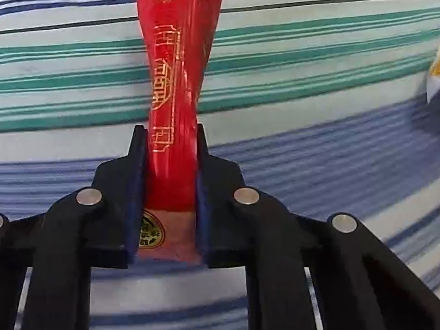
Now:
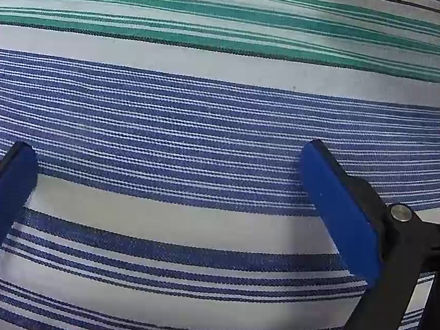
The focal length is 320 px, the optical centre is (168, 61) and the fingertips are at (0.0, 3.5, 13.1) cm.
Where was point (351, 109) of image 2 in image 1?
[253, 150]
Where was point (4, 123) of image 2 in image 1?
out of view
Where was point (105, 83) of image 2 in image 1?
[4, 182]
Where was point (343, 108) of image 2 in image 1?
[245, 152]
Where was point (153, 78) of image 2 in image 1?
[43, 168]
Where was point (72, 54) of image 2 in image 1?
out of view
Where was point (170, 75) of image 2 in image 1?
[57, 164]
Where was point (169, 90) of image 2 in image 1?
[62, 177]
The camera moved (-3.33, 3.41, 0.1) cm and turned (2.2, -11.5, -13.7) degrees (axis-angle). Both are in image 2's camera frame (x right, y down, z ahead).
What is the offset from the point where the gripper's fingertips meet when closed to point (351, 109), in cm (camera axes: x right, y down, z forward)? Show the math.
In image 1: (253, 150)
Lens distortion: significant, but it mostly cancels in the depth
With the camera's turn undone = (253, 150) rotated by (-2.2, 11.5, 13.7) degrees = (300, 197)
Disparity in y = 197 − 109 = 88 px
Pixels from centre = 197 − 61 = 136 px
Depth = (focal length × move down − pixels from centre × move ahead) ÷ disparity = (320 × 3.41 − 136 × 0.1) ÷ 88 = (1091.2 − 13.6) ÷ 88 = 1077.6 ÷ 88 = 12.2 cm
Right of the camera ≈ 7.9 cm
Down from the camera ≈ 2.1 cm
From the fingertips = (right, down, depth) − fingertips = (7.9, 2.1, 12.2) − (0.0, 3.5, 13.1) = (7.9, -1.4, -0.9) cm
Between the fingers? no
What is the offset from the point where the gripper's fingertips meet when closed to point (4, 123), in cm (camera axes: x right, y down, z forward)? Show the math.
In image 1: out of view, so can't triangulate
Depth by eye ≈ 12.0 cm
Right of the camera ≈ -6.9 cm
Down from the camera ≈ 2.6 cm
From the fingertips = (right, down, depth) − fingertips = (-6.9, 2.6, 12.0) − (0.0, 3.5, 13.1) = (-6.9, -0.9, -1.1) cm
Between the fingers? no
